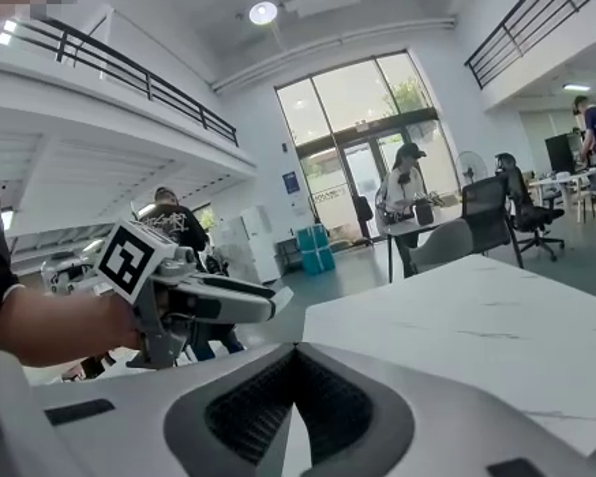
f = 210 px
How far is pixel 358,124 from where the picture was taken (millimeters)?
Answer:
4387 millimeters, roughly.
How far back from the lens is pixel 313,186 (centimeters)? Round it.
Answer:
It's about 475 centimeters away.
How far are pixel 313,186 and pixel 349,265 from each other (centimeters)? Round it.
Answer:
Around 208 centimeters, point to point.
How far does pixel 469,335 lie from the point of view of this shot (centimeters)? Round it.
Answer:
Maybe 33 centimeters.
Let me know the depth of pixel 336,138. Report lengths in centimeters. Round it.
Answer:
About 452 centimeters from the camera.
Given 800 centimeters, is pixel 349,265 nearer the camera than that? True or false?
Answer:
True.
